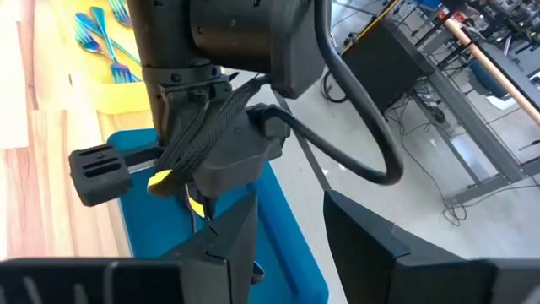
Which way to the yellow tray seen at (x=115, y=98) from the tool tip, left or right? Left.
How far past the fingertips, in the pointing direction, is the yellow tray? 250 millimetres.
